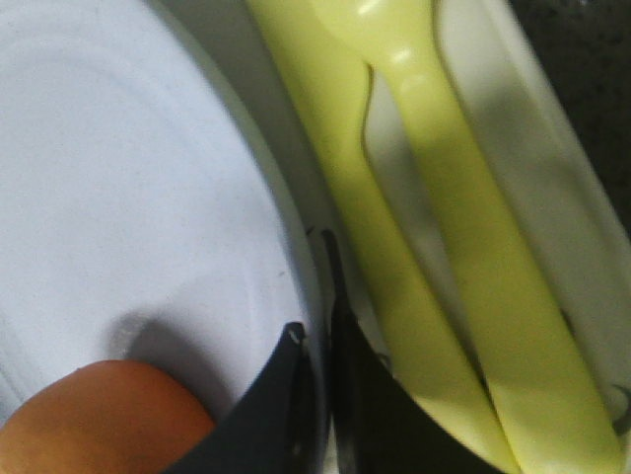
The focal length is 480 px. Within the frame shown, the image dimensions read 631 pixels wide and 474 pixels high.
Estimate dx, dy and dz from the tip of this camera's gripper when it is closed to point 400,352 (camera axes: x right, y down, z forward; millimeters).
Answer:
(19, -1, 3)

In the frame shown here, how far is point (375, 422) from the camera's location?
73 millimetres

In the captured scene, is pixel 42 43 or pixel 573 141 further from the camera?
pixel 42 43

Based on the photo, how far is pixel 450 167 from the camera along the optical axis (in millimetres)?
103

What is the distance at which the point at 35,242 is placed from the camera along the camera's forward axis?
184mm

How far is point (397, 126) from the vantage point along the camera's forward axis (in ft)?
0.358

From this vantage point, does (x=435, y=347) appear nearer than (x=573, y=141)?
No

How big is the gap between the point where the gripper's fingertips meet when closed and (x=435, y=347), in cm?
2.6

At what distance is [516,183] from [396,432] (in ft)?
0.184

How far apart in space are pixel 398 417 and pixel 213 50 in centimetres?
10.3

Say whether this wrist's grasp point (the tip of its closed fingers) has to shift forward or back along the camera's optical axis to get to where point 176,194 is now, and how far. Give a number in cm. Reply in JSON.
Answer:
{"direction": "forward", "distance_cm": 2.5}

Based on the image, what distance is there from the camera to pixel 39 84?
0.156m

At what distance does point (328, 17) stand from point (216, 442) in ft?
0.284

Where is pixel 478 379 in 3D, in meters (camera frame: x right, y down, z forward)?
(0.039, 0.036, 0.113)

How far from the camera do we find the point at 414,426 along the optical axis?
7.2 centimetres

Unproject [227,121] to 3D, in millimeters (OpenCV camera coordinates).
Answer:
(-22, -26, 124)

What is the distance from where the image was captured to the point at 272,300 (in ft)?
0.438

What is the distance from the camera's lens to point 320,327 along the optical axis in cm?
10.7

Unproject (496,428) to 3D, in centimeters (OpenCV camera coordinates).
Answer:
(4.2, 4.6, 11.2)

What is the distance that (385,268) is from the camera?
0.383ft

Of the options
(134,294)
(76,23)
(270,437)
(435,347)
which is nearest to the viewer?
(270,437)

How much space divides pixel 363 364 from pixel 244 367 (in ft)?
0.214

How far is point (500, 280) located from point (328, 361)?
0.040 m

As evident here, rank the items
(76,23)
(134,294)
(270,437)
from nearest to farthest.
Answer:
(270,437)
(76,23)
(134,294)

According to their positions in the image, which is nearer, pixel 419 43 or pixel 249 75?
pixel 419 43

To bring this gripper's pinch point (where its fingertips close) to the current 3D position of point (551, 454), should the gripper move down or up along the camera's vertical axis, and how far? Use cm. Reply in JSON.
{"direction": "down", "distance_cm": 1.7}

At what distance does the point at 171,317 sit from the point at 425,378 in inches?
3.29
